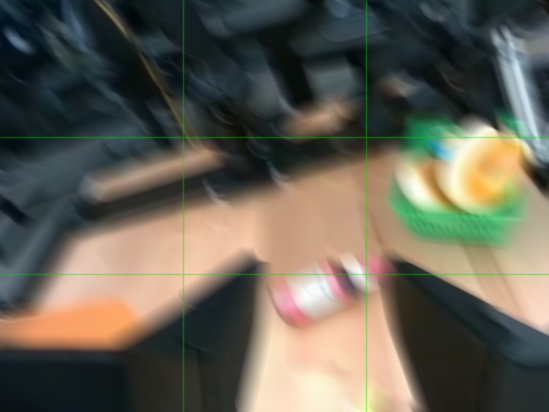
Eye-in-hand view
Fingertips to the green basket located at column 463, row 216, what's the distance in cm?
30.0 cm

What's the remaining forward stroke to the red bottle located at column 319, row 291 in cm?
22.4 cm

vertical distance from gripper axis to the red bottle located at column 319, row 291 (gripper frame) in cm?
14.8 cm down

